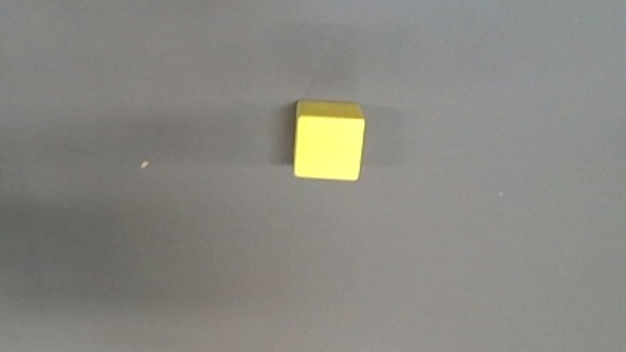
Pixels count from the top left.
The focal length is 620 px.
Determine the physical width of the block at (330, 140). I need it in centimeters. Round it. About 5 cm, judging by the image.
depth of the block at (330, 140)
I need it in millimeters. Close to 469 mm.
